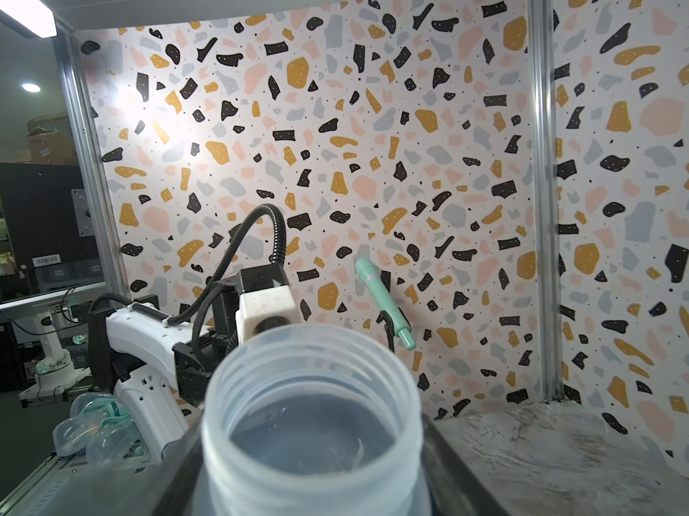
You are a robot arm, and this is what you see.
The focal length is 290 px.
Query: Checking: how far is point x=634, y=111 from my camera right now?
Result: 56.7 cm.
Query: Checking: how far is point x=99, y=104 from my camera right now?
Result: 58.1 cm.
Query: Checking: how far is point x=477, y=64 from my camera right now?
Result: 70.6 cm.
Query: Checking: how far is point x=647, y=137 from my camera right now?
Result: 55.4 cm.
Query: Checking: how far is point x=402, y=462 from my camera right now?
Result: 6.9 cm.
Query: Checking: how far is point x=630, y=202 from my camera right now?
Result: 59.1 cm.
